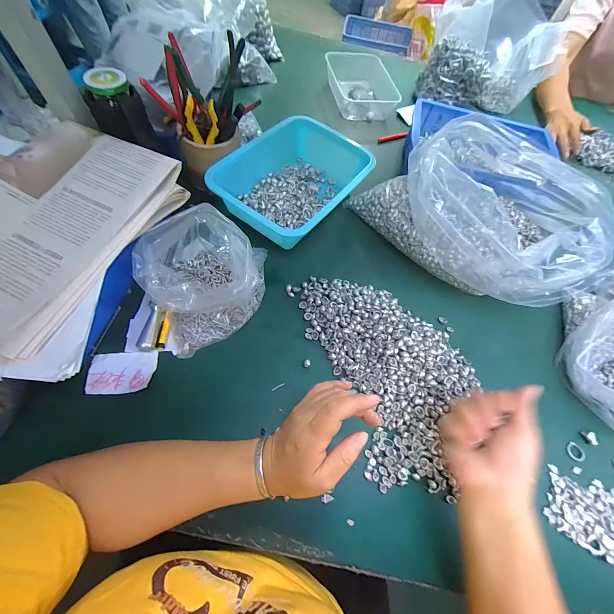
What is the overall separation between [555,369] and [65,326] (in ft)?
2.14

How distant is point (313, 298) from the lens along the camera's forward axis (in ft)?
1.42

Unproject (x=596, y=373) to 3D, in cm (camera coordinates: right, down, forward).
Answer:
(41.1, 9.4, 39.5)

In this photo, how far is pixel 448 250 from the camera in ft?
1.41

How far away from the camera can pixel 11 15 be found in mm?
267

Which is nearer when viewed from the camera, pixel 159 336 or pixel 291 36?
pixel 159 336

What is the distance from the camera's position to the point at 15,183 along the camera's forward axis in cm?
32.8

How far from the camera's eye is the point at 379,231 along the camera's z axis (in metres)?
0.51

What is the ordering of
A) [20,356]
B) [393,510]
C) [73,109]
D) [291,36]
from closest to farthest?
[20,356], [393,510], [73,109], [291,36]

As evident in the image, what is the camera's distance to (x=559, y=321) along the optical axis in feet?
1.55

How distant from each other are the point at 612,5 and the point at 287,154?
953 millimetres

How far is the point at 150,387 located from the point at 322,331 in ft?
0.78

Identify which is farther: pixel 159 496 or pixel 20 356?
pixel 20 356

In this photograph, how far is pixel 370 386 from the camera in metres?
0.38

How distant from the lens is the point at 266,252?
18.49 inches

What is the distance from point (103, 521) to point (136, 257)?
0.894ft

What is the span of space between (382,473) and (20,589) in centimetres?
31.3

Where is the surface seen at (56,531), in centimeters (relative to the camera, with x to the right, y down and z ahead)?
(-17.5, 15.7, 19.5)

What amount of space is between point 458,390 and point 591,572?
0.749 feet

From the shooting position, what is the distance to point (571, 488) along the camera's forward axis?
34.8cm

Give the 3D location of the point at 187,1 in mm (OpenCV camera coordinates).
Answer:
(-214, -548, 500)

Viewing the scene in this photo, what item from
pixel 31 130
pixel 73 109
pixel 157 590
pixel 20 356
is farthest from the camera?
pixel 31 130
